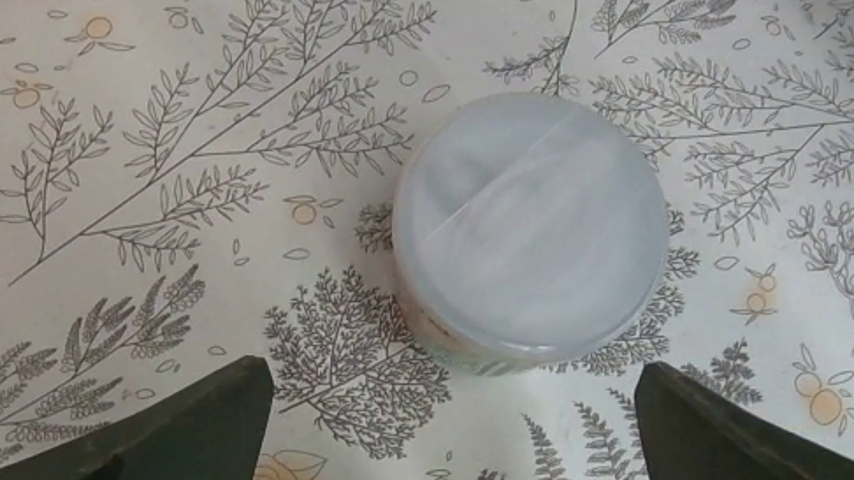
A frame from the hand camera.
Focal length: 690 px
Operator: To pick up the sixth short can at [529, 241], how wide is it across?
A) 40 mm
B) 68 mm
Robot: B) 68 mm
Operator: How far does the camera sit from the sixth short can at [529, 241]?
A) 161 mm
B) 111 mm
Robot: A) 161 mm
